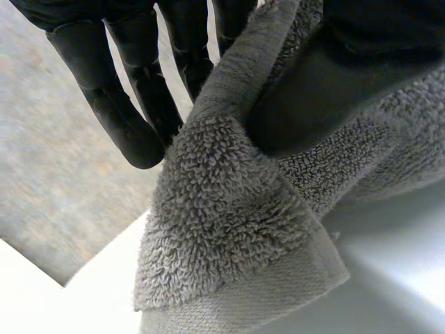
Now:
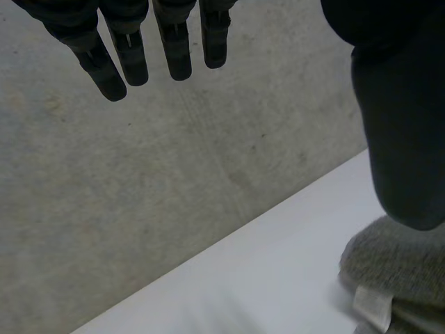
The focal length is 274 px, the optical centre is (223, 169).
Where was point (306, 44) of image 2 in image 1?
out of view
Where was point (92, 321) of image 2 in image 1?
[124, 231]
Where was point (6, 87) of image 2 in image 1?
out of view
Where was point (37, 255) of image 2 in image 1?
[67, 189]
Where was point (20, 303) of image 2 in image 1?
[66, 226]
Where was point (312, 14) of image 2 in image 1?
out of view
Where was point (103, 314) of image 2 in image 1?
[131, 225]
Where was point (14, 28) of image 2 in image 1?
out of view
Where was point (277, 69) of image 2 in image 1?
out of view
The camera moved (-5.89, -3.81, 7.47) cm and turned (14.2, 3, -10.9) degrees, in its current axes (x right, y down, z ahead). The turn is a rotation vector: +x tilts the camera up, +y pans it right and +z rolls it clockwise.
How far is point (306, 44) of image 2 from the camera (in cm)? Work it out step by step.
In image 1: out of view, so can't triangulate
Depth ≈ 70.9 cm
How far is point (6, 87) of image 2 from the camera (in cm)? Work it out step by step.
In image 1: out of view, so can't triangulate
Depth ≈ 49.5 cm
